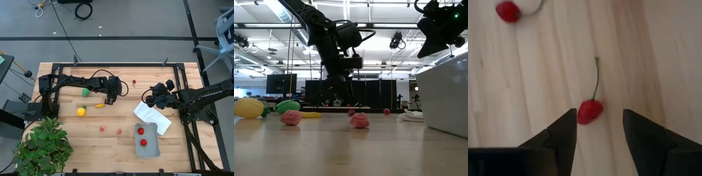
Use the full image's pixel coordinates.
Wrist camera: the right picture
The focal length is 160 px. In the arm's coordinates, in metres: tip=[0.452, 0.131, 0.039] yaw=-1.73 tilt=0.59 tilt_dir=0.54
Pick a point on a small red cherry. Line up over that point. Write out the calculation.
Small red cherry: pixel (589, 112)
Spot straight below the gripper: (615, 113)
Gap right in the picture ≈ -0.022 m
Gap up in the picture ≈ 0.002 m
Picture right, in the arm's axes = (cos(yaw), sin(yaw)) = (cos(-1.73), sin(-1.73)) = (-0.159, -0.987)
Picture up, in the arm's axes = (-sin(yaw), cos(yaw)) = (0.987, -0.159)
Move = gap right · picture right + gap up · picture up = -0.022 · (-0.159, -0.987) + 0.002 · (0.987, -0.159) = (0.005, 0.021) m
Goal = tip + move = (0.452, 0.131) + (0.005, 0.021) = (0.457, 0.152) m
Distance to move = √(0.005² + 0.021²) = 0.022 m
Lined up before moving (within 0.02 m)? 0.022 ≥ 0.02, so no
